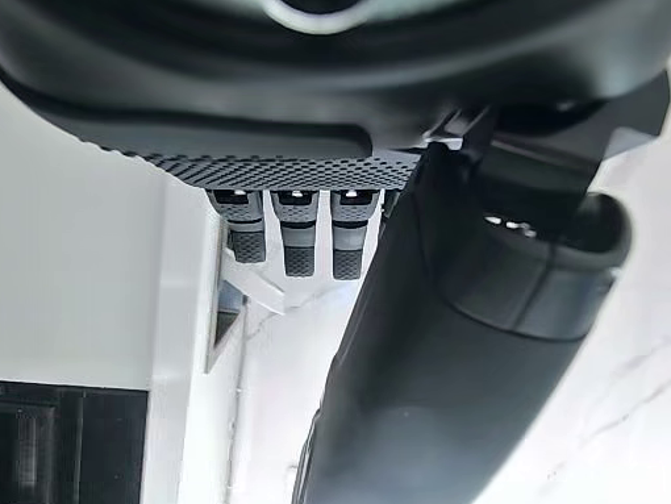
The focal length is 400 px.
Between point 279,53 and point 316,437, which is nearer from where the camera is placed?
point 279,53

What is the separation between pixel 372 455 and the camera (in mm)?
67

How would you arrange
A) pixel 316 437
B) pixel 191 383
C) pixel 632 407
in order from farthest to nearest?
pixel 632 407, pixel 191 383, pixel 316 437

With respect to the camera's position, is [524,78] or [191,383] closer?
[524,78]

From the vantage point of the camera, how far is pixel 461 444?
0.064 meters

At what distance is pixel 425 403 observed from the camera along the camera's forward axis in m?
0.061

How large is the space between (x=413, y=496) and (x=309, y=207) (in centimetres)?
11.1

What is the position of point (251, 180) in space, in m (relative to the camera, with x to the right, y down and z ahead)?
(-0.022, -0.018, 0.104)

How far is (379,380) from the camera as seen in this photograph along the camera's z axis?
0.062 m

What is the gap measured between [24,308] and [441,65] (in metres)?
0.439

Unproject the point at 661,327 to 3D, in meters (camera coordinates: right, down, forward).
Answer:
(0.516, 0.119, 0.630)

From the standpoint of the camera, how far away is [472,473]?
67 millimetres

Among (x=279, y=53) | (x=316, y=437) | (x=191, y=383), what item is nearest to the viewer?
(x=279, y=53)

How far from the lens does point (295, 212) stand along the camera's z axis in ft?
0.528

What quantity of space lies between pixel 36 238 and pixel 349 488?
39.3cm

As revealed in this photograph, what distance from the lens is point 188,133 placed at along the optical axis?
6.0 cm

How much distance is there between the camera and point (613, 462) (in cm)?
64.0

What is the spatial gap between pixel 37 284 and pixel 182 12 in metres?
0.407

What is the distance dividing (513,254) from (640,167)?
2.370ft

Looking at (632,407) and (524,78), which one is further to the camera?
(632,407)

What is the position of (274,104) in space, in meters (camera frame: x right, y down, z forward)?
(-0.008, -0.019, 0.053)

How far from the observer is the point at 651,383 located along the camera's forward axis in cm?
63.5
